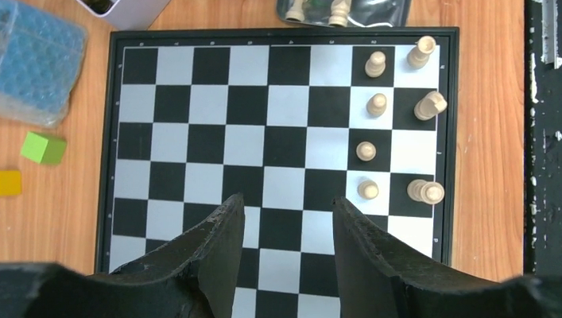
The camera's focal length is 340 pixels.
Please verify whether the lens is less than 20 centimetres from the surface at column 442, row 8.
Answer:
No
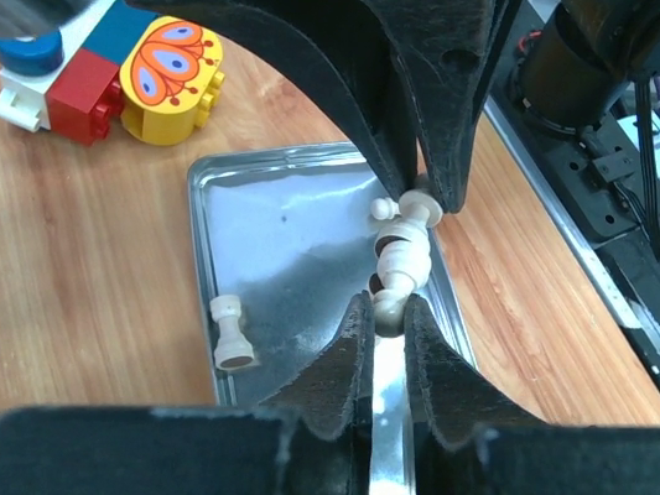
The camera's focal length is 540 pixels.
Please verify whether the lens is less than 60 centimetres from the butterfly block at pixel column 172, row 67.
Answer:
Yes
